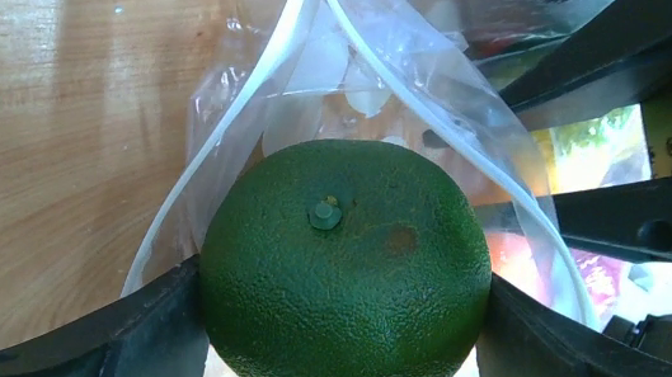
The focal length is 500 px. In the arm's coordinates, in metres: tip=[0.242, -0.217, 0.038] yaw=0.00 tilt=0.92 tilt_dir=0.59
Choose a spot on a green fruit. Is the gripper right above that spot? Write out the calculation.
Green fruit: pixel (344, 262)
Spot straight below the gripper: (273, 236)
Gap right in the picture ≈ -0.028 m (measured parallel to the ground, though from here the point appears right of the landing spot)
Gap up in the picture ≈ 0.026 m (measured parallel to the ground, though from here the point appears below the landing spot)
Picture right, in the arm's axes = (cos(yaw), sin(yaw)) = (cos(0.00), sin(0.00)) = (1.000, 0.000)
Picture up, in the arm's axes = (-sin(yaw), cos(yaw)) = (0.000, 1.000)
Move = gap right * picture right + gap up * picture up = -0.028 * (1.000, 0.000) + 0.026 * (0.000, 1.000) = (-0.028, 0.026) m
New position = tip + move = (0.242, -0.217) + (-0.028, 0.026) = (0.214, -0.191) m
Distance to move = sqrt((-0.028)^2 + 0.026^2) = 0.038 m
Lined up (within 0.02 m)? 0.038 >= 0.02, so no
